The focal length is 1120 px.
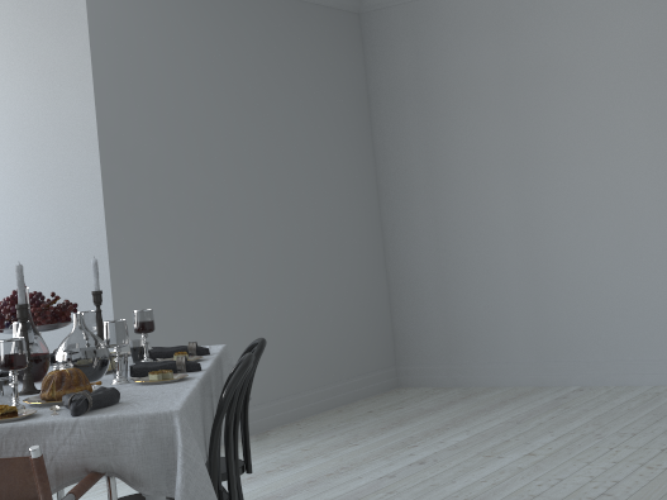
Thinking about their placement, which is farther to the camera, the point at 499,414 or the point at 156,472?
the point at 499,414

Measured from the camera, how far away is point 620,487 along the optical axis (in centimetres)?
539

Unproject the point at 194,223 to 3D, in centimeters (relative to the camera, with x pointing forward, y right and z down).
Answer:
(736, -92, -17)

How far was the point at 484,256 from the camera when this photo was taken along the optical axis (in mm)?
9071

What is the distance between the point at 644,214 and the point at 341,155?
2.33 metres

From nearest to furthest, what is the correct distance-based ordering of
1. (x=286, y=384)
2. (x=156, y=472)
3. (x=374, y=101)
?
(x=156, y=472) → (x=286, y=384) → (x=374, y=101)

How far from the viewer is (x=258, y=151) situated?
26.4ft

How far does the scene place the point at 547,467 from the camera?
234 inches

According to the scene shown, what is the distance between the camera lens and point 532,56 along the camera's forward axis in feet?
28.8

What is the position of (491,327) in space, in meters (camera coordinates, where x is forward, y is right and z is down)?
(9.08, 1.24, 0.60)

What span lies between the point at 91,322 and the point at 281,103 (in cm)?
398

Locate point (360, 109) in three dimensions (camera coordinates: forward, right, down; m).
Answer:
(9.39, 0.22, -1.17)

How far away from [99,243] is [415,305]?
3516mm

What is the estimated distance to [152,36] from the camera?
7129mm

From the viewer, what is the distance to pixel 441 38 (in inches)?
360

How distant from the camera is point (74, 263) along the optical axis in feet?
21.5

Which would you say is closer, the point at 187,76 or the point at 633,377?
the point at 187,76

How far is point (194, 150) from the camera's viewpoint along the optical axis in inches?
292

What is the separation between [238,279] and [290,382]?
3.07 feet

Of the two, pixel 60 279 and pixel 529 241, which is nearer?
pixel 60 279

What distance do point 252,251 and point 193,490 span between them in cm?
499

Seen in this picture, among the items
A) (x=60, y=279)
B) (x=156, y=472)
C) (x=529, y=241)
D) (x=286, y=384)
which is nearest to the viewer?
(x=156, y=472)

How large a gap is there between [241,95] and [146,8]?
1099 millimetres
